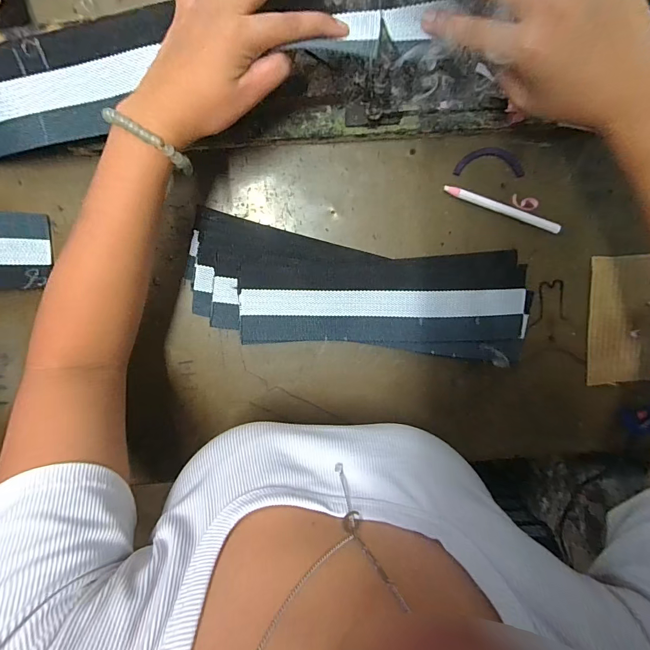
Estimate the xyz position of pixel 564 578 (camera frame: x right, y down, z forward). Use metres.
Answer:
(0.131, 0.138, 0.205)

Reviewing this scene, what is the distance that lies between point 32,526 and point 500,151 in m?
0.460

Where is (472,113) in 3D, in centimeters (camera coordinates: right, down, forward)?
(13.5, -19.4, 34.3)

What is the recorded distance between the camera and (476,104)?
0.341 meters

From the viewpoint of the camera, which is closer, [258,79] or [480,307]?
[258,79]

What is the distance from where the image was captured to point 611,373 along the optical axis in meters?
0.398

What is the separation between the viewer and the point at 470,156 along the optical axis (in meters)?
0.368

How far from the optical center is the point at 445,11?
262 mm

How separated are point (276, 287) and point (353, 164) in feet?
0.467

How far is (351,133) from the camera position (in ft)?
1.139

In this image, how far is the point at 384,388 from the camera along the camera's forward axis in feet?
1.322

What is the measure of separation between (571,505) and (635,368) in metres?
0.221

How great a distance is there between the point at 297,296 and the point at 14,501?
0.254m

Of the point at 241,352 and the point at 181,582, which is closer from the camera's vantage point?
the point at 181,582

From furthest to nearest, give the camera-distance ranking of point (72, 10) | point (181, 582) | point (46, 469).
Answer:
point (72, 10), point (46, 469), point (181, 582)

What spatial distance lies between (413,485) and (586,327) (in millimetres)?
273

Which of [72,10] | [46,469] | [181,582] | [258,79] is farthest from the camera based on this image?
[72,10]

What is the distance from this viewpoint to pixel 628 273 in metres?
0.380

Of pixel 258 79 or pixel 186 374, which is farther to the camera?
pixel 186 374

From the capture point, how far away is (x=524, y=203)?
1.195 feet

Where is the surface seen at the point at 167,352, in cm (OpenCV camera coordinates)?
(-16.5, 2.9, 39.4)

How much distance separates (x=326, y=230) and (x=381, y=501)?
0.250m

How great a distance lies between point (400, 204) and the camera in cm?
37.4
